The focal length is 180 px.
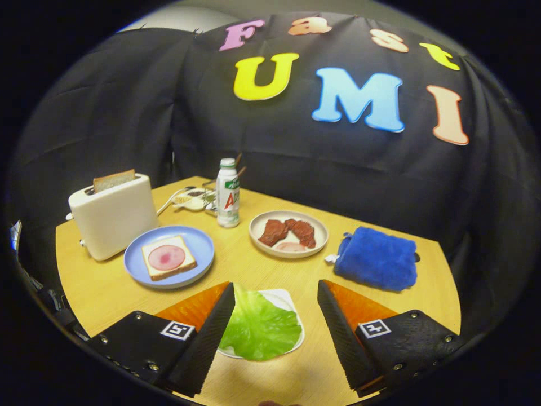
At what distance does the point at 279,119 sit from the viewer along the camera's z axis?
2.285 ft

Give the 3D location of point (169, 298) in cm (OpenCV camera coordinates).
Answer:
(-17.8, 18.5, 24.4)

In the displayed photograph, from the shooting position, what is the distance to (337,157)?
2.152ft

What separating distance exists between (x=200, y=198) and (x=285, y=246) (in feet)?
1.359

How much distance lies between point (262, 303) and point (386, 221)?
0.636 meters

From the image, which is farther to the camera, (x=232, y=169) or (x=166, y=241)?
(x=232, y=169)

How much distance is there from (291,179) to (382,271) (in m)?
0.552

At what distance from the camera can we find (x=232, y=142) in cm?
80.8

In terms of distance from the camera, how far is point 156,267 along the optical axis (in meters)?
0.289

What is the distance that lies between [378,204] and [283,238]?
1.448 ft

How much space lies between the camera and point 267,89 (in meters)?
0.669

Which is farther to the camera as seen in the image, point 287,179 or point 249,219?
point 287,179

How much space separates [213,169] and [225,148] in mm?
144

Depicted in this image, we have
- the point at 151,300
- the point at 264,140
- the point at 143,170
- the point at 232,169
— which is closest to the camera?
the point at 151,300

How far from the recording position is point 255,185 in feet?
2.727

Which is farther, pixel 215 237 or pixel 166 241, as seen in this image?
pixel 215 237

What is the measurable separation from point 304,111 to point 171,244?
0.694 meters

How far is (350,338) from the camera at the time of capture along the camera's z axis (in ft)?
0.189

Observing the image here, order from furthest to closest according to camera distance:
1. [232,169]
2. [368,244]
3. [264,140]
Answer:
[264,140] > [232,169] > [368,244]

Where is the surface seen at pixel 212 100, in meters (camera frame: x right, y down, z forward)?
(-0.301, -0.603, 0.777)

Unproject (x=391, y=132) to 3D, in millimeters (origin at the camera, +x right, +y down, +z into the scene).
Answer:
(447, -312, 536)

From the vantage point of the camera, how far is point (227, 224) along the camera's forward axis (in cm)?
50.7

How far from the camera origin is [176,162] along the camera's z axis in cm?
100.3
